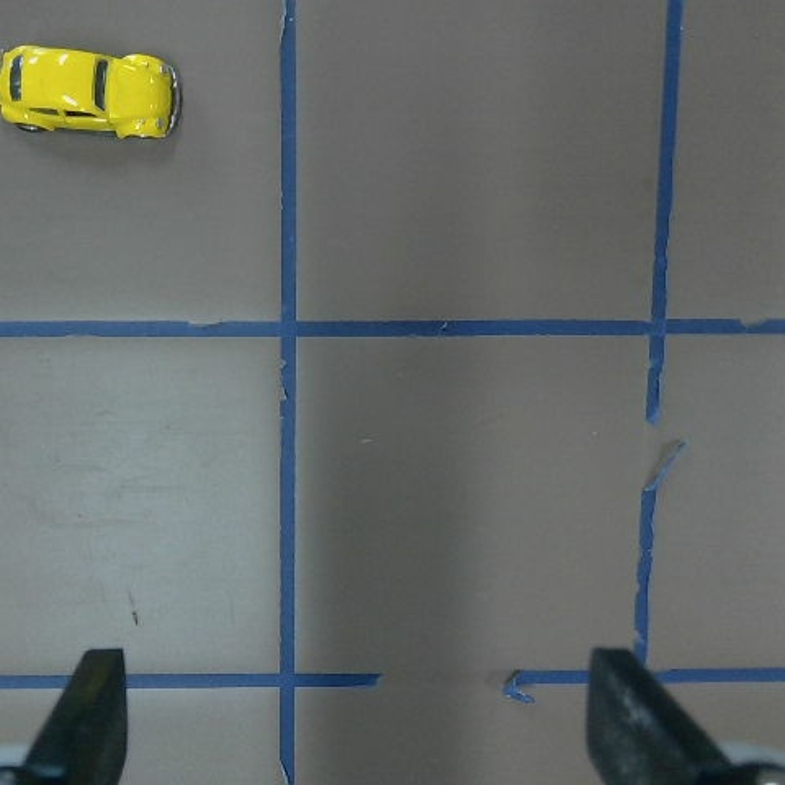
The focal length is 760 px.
Input: Give me the in-plane correction for aiming the gripper at the yellow car. Use cm. Use signs: + is left and down.
Output: (15.8, -20.7)
Input: Camera distance of the yellow car (cm)?
Output: 44.7
